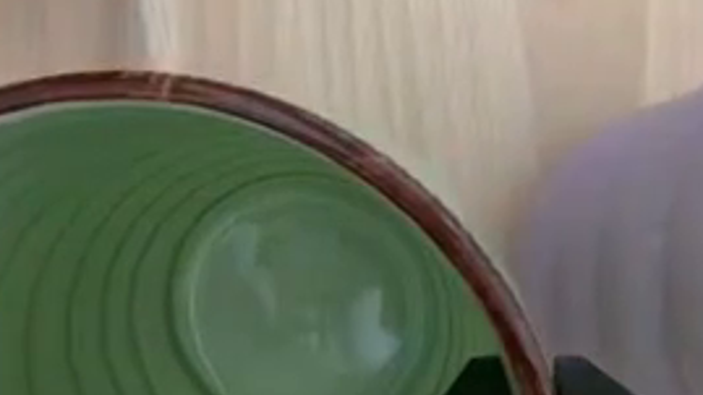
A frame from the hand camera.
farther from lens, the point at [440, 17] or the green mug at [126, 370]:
point at [440, 17]
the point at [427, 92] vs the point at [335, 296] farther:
point at [427, 92]
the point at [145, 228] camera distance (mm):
160
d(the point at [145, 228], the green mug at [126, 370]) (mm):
27
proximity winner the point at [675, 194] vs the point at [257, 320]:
point at [675, 194]
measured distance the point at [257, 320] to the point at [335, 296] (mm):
17
